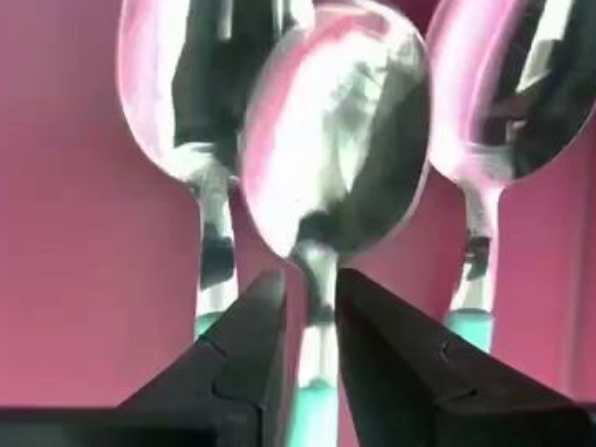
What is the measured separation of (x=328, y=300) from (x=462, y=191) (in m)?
0.041

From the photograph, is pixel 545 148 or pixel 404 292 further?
pixel 404 292

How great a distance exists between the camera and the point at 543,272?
0.457 feet

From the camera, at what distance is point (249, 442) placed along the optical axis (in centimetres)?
4.8

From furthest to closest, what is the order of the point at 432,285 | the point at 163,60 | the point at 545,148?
the point at 432,285 > the point at 545,148 > the point at 163,60

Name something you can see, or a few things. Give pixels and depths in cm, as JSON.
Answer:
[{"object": "teal handle", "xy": [310, 444], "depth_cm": 10.1}, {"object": "teal-handled spoon", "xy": [335, 126], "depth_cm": 9.0}]

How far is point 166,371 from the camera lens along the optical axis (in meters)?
0.065

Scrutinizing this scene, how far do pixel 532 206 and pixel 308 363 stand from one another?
0.070 m

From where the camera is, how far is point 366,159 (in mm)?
93

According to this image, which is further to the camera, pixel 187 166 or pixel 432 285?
pixel 432 285

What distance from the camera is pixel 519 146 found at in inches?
4.34

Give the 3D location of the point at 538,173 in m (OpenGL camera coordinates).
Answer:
(0.056, 0.012, -0.129)

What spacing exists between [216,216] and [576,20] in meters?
0.077

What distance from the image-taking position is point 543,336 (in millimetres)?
146

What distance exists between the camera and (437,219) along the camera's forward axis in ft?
0.423

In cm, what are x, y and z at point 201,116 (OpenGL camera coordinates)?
(-1.8, 1.9, -9.7)

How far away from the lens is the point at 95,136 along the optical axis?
0.375 ft

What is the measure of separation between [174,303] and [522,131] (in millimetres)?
86
